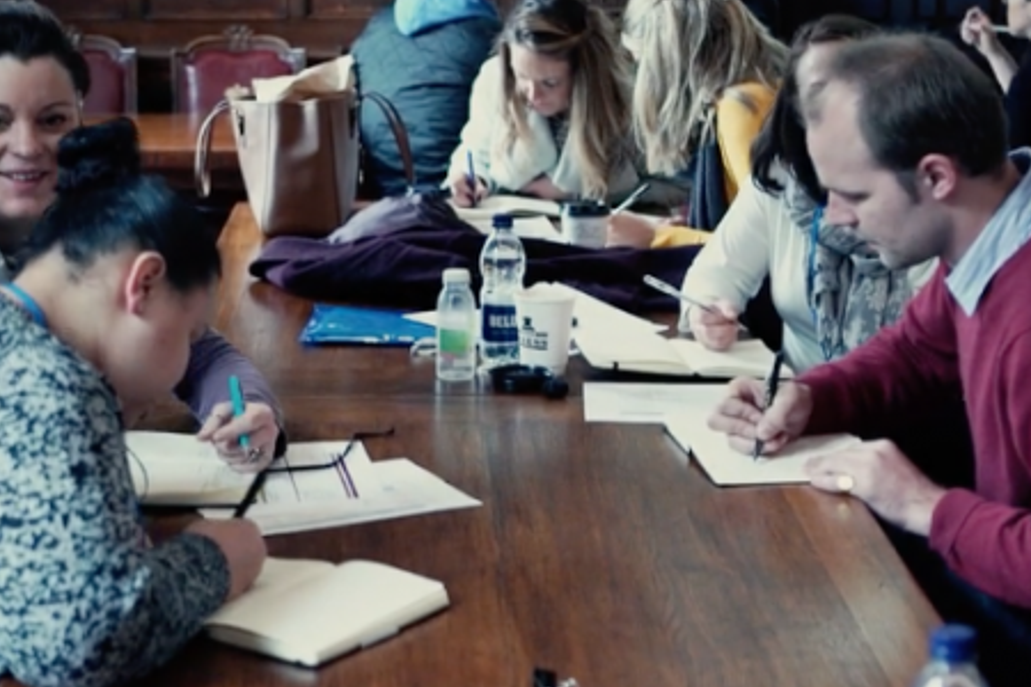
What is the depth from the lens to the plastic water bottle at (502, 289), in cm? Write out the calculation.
Edges: (502, 213), (502, 364)
True size parallel to the image plane: about 22.1 cm
Size in pixels = 364 - 213 = 151 px
Focal length: about 2000 px
Distance = focal length * true size / size in pixels = 2000 * 22.1 / 151 = 292.7 cm
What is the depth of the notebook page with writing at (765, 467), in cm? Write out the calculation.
Edges: (669, 413), (856, 443)
True size parallel to the image plane: about 23.0 cm
Size in pixels = sqrt((856 - 669)^2 + (443 - 413)^2) = 189 px
Distance = focal length * true size / size in pixels = 2000 * 23.0 / 189 = 243.4 cm
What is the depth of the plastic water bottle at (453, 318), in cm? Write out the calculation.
Edges: (456, 267), (456, 382)
True size parallel to the image plane: about 16.1 cm
Size in pixels = 382 - 267 = 115 px
Distance = focal length * true size / size in pixels = 2000 * 16.1 / 115 = 280.0 cm
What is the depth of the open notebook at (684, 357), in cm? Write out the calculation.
Edges: (580, 348), (771, 362)
True size parallel to the image plane: about 27.9 cm
Size in pixels = sqrt((771 - 580)^2 + (362 - 348)^2) = 192 px
Distance = focal length * true size / size in pixels = 2000 * 27.9 / 192 = 290.6 cm
